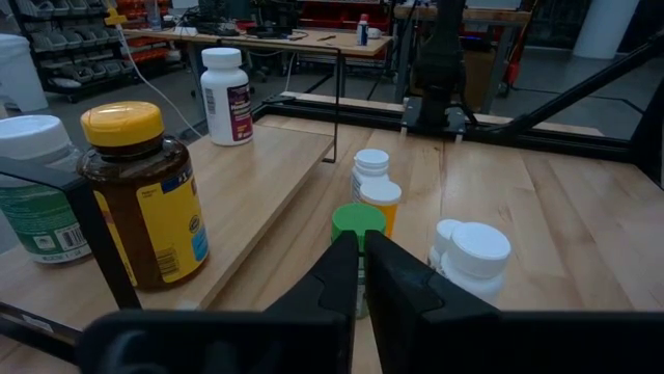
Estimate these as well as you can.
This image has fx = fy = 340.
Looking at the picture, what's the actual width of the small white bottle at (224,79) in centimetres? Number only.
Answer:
6.5
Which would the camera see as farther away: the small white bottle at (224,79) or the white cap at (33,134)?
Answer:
small white bottle
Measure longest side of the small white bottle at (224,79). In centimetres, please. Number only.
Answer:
13.1
